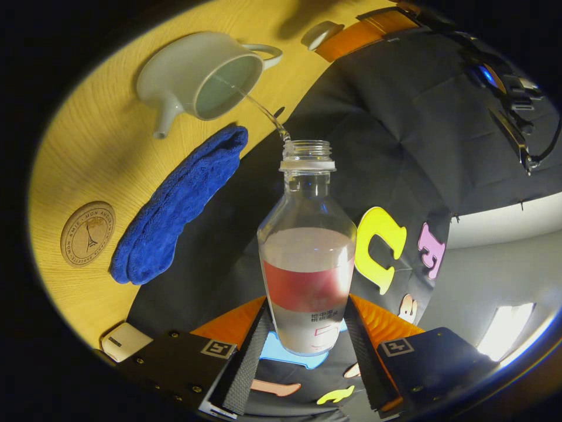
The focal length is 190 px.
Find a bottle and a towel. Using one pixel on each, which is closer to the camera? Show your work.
Bottle: at (306, 230), depth ~ 8.9 cm
Towel: at (191, 179), depth ~ 24.3 cm
Compare the depths: 8.9 < 24.3
Closer to the camera: bottle
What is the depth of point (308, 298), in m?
0.091
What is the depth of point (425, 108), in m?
0.590
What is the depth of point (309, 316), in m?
0.095
